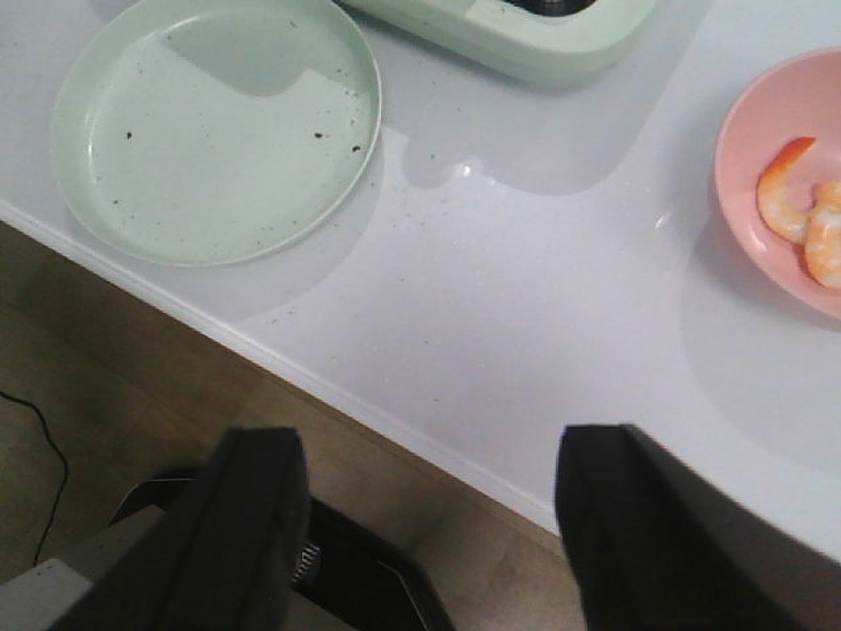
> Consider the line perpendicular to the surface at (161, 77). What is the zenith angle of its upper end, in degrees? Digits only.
1
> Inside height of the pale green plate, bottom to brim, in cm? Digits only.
1.5
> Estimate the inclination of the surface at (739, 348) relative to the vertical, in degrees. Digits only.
90
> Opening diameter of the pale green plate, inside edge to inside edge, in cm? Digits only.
18.3
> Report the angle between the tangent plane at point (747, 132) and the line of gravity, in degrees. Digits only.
24
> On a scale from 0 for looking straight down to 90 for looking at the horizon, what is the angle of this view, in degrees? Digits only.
17
